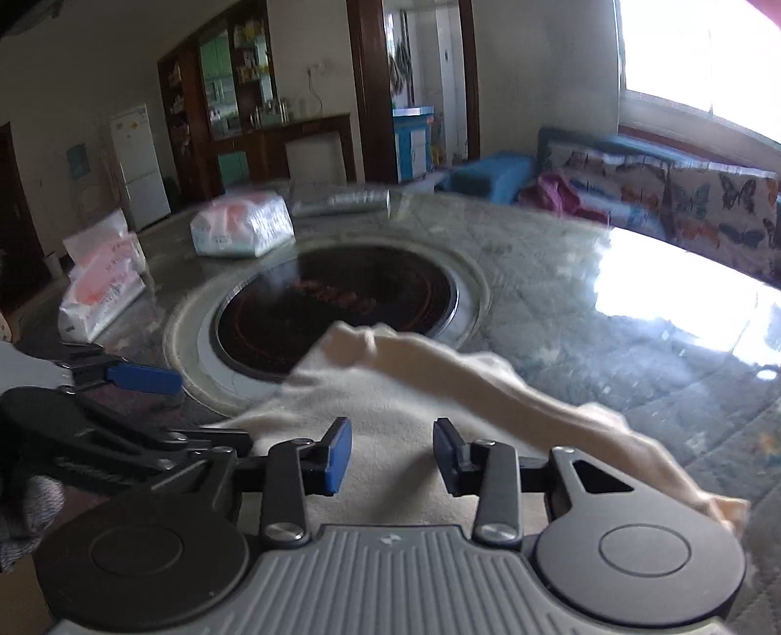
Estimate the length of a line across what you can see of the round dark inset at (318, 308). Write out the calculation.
Real size ≈ 23.6 cm
Endpoints: (212, 338), (448, 272)
Size in pixels = √((448 - 212)² + (338 - 272)²) = 245 px
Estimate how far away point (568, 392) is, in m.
0.214
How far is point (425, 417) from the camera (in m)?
0.182
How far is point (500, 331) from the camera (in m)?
0.273
